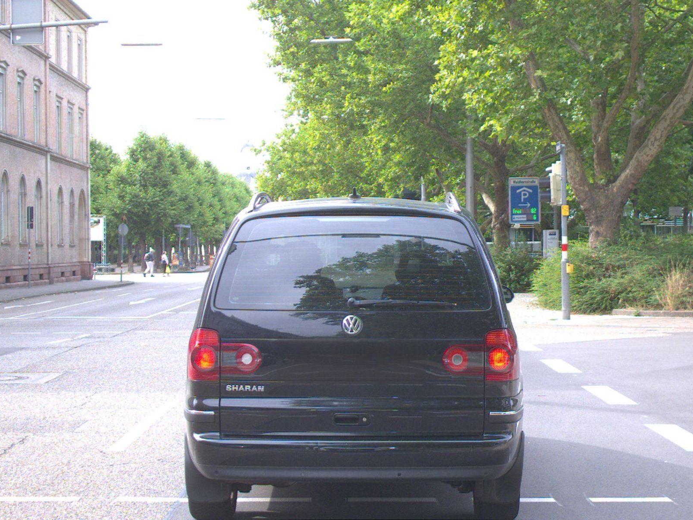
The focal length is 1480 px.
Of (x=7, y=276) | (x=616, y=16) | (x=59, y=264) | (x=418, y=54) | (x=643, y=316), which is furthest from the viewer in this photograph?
(x=59, y=264)

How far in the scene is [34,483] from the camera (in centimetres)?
916

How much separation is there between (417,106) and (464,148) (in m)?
2.78

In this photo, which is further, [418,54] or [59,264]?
[59,264]

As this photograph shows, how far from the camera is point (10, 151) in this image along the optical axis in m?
56.2

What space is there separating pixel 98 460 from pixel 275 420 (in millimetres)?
3611

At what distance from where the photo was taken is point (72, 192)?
71.2 meters

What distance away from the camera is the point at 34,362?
61.2 feet

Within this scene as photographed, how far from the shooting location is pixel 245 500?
298 inches

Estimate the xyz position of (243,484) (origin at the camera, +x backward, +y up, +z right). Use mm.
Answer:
(-6844, -1026, -473)

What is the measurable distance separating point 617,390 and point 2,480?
285 inches

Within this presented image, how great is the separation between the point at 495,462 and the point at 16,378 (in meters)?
10.4

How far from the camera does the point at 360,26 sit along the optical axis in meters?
50.9

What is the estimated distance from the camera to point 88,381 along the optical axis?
15855 mm

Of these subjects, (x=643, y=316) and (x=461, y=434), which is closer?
(x=461, y=434)

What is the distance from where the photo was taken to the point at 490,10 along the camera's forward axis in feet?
99.3

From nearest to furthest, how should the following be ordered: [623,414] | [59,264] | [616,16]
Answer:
[623,414] → [616,16] → [59,264]

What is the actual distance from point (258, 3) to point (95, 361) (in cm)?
3328

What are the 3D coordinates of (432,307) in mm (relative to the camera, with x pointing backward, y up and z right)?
(-7527, -236, 437)

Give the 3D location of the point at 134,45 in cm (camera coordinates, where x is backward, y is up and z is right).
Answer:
(-4931, 707, -704)

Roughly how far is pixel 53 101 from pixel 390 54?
77.6 ft

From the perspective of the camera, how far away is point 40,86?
2452 inches
